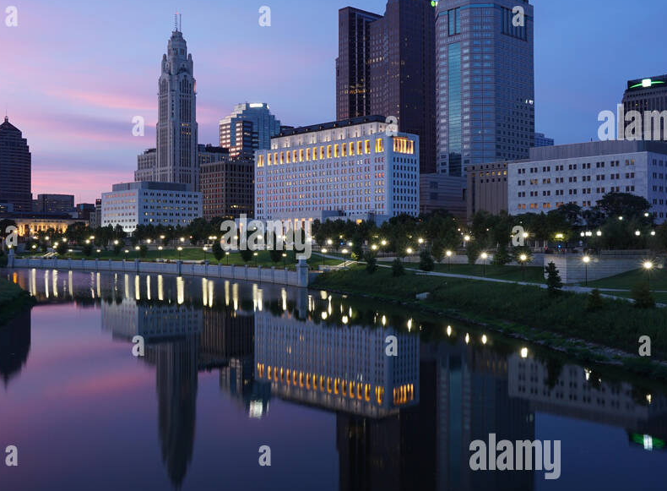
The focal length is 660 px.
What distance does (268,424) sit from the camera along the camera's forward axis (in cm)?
3092

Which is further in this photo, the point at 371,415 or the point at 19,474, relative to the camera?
the point at 371,415

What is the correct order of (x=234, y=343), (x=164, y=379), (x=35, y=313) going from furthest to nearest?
(x=35, y=313) → (x=234, y=343) → (x=164, y=379)

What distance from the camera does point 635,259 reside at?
252 ft

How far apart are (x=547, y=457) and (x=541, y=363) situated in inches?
712

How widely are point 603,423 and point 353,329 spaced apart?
102 feet

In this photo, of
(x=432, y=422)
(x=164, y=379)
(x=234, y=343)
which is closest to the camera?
(x=432, y=422)

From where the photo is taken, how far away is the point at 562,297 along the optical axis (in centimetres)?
5779

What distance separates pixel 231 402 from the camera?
115 ft

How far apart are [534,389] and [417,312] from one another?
110 feet

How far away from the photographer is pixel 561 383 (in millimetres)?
38350

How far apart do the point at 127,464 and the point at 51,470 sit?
271 cm

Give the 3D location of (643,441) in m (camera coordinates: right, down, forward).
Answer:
(12.67, 8.10, 28.28)

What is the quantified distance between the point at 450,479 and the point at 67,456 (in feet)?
48.0

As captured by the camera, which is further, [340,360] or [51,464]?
[340,360]

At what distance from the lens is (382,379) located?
40.2 metres

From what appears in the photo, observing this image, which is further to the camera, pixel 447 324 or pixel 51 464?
pixel 447 324

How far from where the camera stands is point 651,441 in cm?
2825

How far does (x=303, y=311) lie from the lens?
240 ft

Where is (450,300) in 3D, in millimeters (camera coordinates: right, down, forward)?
(12102, 5847, 70743)

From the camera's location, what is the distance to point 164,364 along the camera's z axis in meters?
44.8

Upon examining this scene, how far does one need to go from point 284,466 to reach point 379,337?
101 ft

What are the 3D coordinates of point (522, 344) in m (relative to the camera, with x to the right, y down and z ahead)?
(13.94, 7.44, 50.70)
